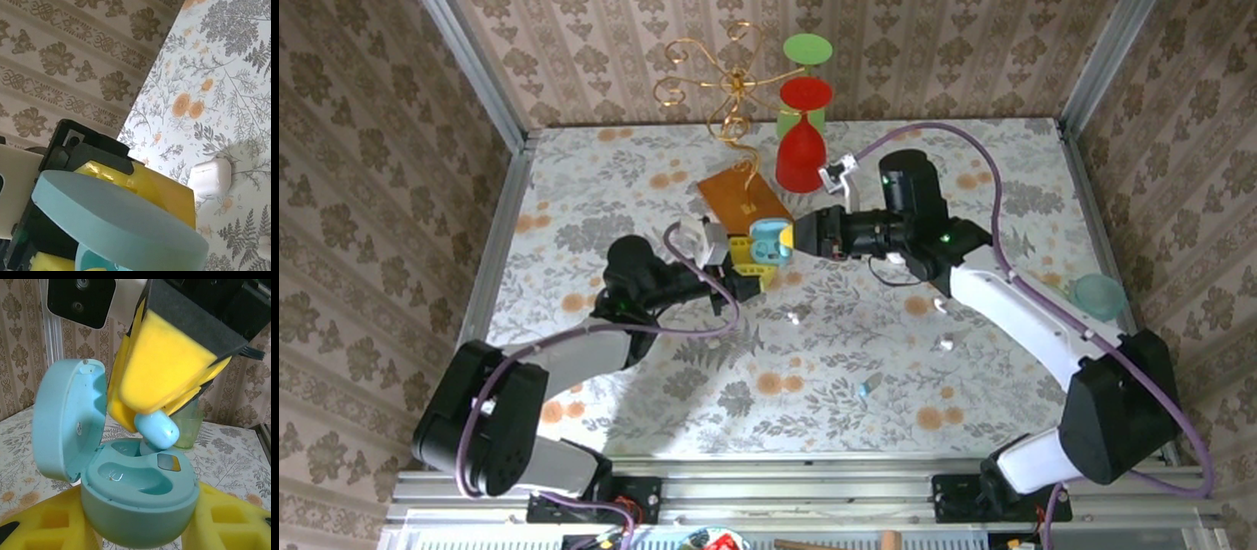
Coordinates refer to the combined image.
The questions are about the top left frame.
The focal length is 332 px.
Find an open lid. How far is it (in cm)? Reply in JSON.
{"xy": [118, 226], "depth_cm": 7.8}
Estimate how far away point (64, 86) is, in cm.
68.1
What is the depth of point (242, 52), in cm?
44.9
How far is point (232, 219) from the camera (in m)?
0.385
